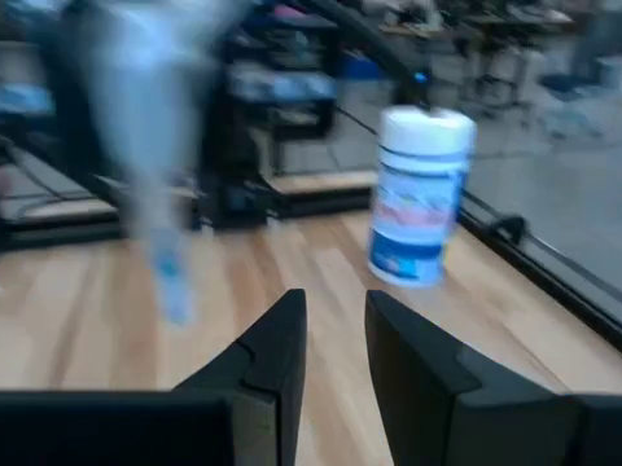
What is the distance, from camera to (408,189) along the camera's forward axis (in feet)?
1.633

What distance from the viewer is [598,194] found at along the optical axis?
10.172ft

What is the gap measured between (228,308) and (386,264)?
21.1 centimetres

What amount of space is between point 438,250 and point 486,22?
5.154 meters

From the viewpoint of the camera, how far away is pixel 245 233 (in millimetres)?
679

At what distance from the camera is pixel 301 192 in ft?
2.587

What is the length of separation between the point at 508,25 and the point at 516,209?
2.896 metres

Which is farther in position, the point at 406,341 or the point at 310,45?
the point at 310,45

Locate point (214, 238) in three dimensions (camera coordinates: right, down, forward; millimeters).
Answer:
(-153, 9, 662)

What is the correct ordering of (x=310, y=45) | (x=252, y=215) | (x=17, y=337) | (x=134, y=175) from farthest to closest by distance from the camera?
(x=252, y=215) > (x=17, y=337) > (x=310, y=45) > (x=134, y=175)

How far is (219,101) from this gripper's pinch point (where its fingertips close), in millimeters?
113

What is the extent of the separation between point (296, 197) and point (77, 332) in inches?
16.60

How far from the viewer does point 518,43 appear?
15.508 feet

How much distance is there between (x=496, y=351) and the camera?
0.468 meters

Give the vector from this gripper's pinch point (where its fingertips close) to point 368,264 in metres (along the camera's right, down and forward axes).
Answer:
(0.076, 0.027, 0.501)

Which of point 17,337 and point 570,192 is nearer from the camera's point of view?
point 17,337

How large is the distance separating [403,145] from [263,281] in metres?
0.250

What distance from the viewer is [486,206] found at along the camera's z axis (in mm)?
2912

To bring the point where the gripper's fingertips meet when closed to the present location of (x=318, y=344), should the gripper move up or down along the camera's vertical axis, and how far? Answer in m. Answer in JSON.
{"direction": "down", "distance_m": 0.105}

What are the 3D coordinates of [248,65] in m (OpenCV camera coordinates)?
(-0.028, -0.074, 0.186)

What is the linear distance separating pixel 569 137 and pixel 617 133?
0.546m

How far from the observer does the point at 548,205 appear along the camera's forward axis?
9.616 ft

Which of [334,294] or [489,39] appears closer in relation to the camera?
[334,294]

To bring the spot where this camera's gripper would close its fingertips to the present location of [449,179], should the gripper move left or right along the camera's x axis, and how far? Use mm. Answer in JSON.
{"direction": "right", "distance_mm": 151}

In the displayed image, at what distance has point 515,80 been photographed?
487.5 centimetres

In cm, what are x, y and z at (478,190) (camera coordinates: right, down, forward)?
(122.5, -30.7, 312.8)

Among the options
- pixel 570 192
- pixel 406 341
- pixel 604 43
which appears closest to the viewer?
pixel 406 341
